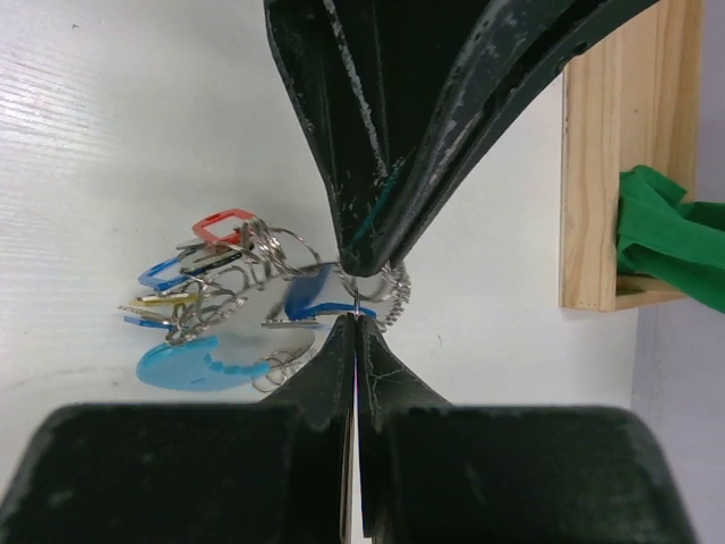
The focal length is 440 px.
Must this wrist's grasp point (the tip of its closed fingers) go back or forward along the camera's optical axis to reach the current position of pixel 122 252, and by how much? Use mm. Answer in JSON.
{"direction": "forward", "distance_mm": 79}

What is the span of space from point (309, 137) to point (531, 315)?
386 millimetres

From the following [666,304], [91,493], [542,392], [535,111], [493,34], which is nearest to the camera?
[91,493]

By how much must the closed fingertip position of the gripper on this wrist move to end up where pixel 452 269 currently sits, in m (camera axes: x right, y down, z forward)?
(0.079, -0.021, 0.228)

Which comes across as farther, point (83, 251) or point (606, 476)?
point (83, 251)

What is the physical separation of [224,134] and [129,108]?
1.98 inches

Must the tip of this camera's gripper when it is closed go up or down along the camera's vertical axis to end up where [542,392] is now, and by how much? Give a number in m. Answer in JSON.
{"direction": "down", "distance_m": 0.110}

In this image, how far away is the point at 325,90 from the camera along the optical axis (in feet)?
0.37

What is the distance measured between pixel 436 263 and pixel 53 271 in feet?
0.86

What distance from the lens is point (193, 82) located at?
245 mm

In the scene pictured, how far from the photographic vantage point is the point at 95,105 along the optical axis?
8.59 inches

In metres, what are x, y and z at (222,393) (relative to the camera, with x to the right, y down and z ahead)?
(-0.082, 0.071, 0.260)

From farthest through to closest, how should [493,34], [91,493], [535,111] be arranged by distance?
[535,111] > [493,34] > [91,493]

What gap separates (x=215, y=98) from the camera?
0.830 ft

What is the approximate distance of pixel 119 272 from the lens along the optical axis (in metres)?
0.23

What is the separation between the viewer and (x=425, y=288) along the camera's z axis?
360 mm

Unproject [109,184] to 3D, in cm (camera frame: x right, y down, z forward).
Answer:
(-12.9, -4.5, 22.3)

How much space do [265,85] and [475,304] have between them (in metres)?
0.25

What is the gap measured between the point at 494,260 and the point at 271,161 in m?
0.23

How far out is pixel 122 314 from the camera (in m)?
0.23

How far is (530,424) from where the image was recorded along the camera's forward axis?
33 mm

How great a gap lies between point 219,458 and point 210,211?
240 millimetres

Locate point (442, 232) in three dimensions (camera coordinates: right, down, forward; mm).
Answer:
(67, -34, 368)

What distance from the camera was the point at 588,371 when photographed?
52.8 centimetres

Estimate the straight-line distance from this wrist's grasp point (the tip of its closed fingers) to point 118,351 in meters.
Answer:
0.15

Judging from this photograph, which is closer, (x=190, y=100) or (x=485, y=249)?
(x=190, y=100)

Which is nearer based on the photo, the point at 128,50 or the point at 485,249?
the point at 128,50
